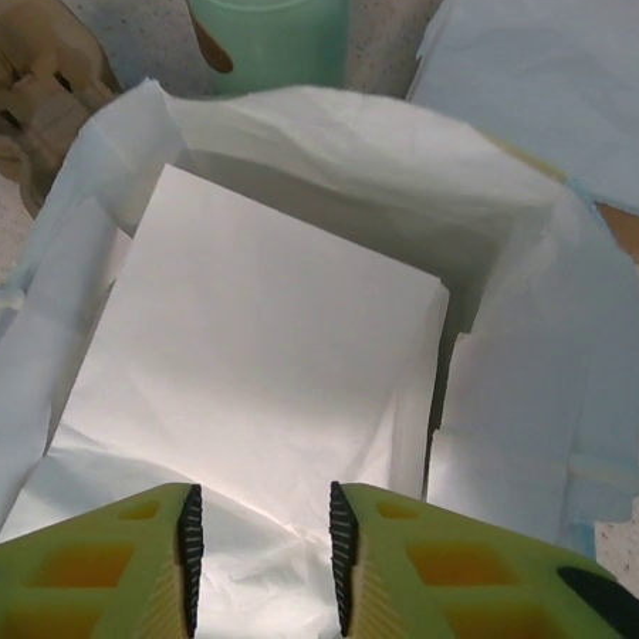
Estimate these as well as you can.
What is the projected distance from the fingertips to the thin white paper sheet at 260,365 along the approach direction? I need it in centimeters. 7.3
how far the green cup at 273,31 from gripper fingers
I need it in centimeters. 29.5
What's the lateral misalignment of the thin white paper sheet at 260,365 relative to the jaws? I need it in centimeters. Positive means right. -0.1
